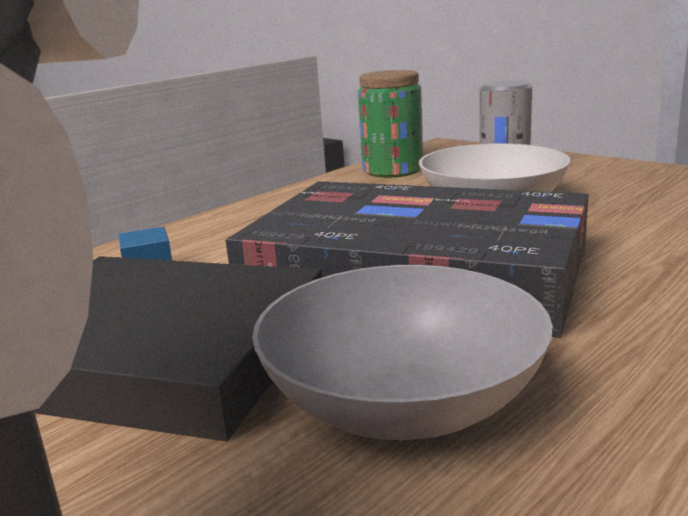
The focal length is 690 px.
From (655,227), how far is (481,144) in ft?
0.814

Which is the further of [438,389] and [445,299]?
[445,299]

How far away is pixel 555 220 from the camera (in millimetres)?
582

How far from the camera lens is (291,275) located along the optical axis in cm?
55.0

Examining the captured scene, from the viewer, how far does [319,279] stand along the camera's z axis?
496mm

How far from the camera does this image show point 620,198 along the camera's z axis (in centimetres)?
80.7

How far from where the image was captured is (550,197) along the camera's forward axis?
64.3 centimetres

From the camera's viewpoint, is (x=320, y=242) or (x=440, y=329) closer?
(x=440, y=329)

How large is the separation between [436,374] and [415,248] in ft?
0.378

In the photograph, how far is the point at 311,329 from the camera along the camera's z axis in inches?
19.01

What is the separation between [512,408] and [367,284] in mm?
139

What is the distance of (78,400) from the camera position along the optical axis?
0.442 meters

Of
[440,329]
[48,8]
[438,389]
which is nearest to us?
[48,8]

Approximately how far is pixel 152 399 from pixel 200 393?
0.036 metres

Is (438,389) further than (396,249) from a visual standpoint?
No

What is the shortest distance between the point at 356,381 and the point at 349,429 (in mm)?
87

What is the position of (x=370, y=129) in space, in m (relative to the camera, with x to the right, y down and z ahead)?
(0.036, -0.175, 0.943)

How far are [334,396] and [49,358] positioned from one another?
16.9 cm

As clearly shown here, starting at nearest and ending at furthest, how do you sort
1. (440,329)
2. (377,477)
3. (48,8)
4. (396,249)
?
(48,8) → (377,477) → (440,329) → (396,249)

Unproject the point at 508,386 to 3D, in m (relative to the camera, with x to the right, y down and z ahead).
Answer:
(0.086, 0.067, 0.362)

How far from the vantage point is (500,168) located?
2.853 feet

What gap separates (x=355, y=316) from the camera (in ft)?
1.649

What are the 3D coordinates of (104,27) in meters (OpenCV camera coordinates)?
(-0.093, -0.090, 0.269)
